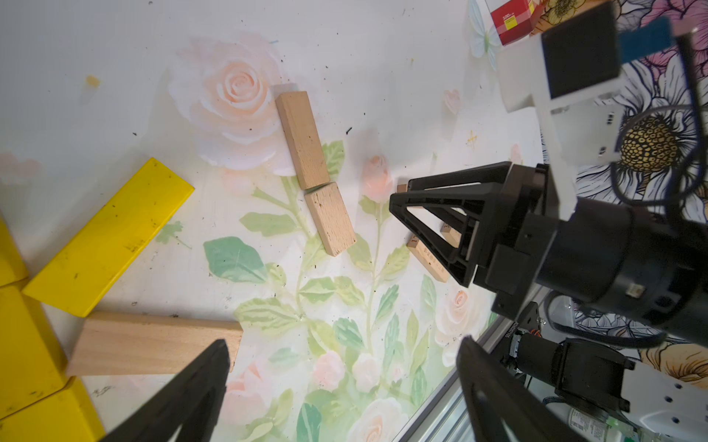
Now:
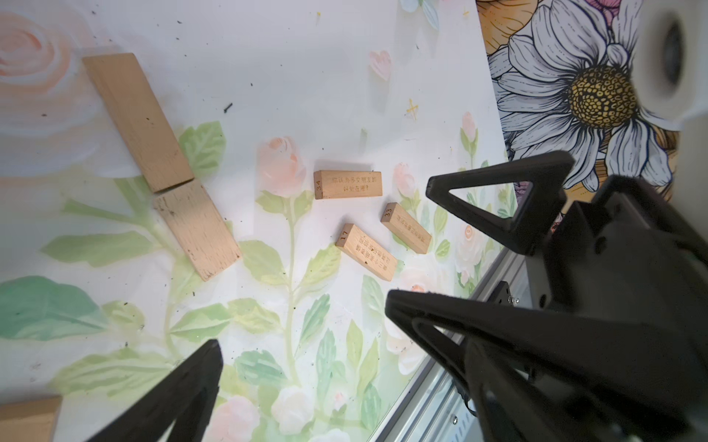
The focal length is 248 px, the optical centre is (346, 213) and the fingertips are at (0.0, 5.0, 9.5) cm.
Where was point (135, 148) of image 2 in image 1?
[301, 157]
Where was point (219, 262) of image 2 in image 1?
[343, 243]
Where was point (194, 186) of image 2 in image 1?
[333, 186]
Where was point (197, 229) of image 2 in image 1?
[333, 218]
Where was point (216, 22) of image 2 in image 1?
[348, 66]
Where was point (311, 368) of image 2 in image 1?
[381, 342]
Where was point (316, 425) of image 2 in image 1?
[380, 390]
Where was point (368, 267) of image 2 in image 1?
[429, 268]
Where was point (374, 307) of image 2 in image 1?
[429, 303]
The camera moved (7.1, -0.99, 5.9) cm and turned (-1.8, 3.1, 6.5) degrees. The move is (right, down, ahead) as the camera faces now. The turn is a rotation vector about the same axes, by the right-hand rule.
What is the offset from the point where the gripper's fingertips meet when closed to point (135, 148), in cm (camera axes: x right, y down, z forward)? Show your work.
Same point in image 1: (301, 157)
Lens distortion: small
Without the rotation = (301, 157) rotated by (1.8, -3.1, -6.5) degrees = (280, 154)
Disparity in x = 280 - 135 = 145 px
Pixels from centre = 280 - 346 = -66 px
Depth = (focal length * move right - pixels from centre * move ahead) / disparity = (248 * 7.1 - (-66) * 5.9) / 145 = (1760.8 - (-389.4)) / 145 = 2150.2 / 145 = 14.8 cm
Right of the camera: about -12.6 cm
Down from the camera: about -3.6 cm
From the fingertips = (right, down, depth) - fingertips = (-12.6, -3.6, 14.8) - (0.0, 5.0, 9.5) = (-12.6, -8.6, 5.3) cm
Between the fingers? no
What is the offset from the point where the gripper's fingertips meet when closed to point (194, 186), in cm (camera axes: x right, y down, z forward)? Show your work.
Same point in image 1: (333, 186)
Lens distortion: small
Without the rotation = (333, 186) rotated by (1.8, -3.1, -6.5) degrees = (316, 180)
Disparity in x = 316 - 194 = 122 px
Pixels from centre = 316 - 346 = -30 px
Depth = (focal length * move right - pixels from centre * move ahead) / disparity = (248 * 7.1 - (-30) * 5.9) / 122 = (1760.8 - (-177)) / 122 = 1937.8 / 122 = 15.9 cm
Right of the camera = (x - centre x) * depth / focal length = (194 - 346) * 15.9 / 248 = -9.7 cm
Down from the camera = (y - centre y) * depth / focal length = (186 - 213) * 15.9 / 248 = -1.7 cm
From the fingertips = (right, down, depth) - fingertips = (-9.7, -1.7, 15.9) - (0.0, 5.0, 9.5) = (-9.7, -6.7, 6.4) cm
Between the fingers? no
